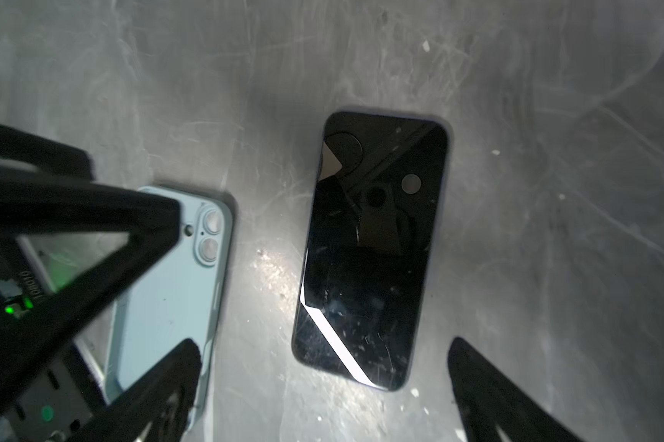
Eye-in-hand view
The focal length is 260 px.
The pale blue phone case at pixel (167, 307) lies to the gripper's left.
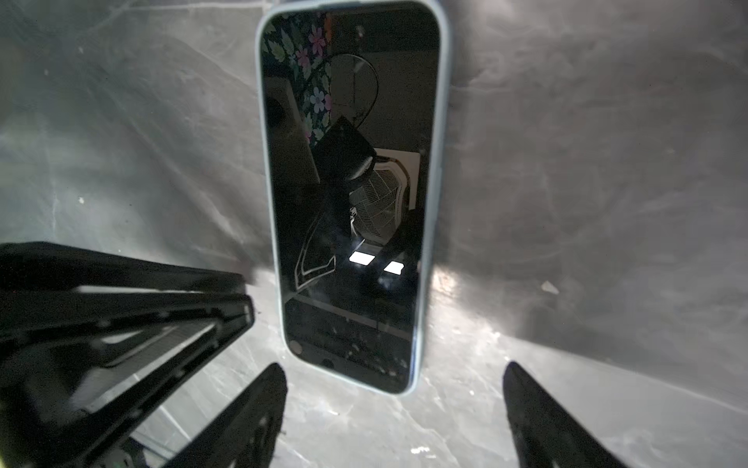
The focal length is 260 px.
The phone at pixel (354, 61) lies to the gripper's left.
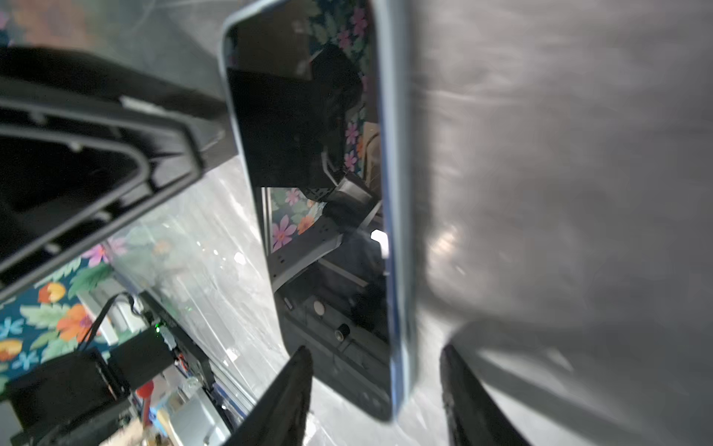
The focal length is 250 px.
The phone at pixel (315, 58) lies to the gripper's left.
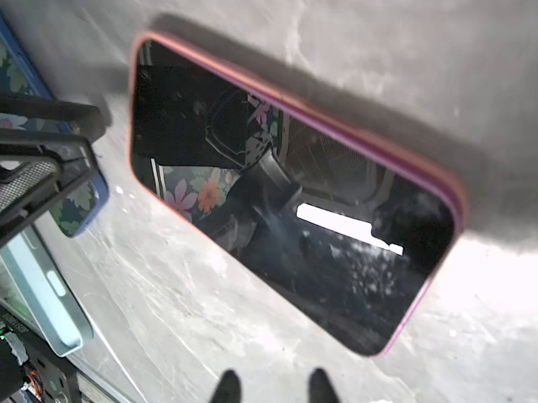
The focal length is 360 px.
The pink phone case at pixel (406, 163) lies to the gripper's right.
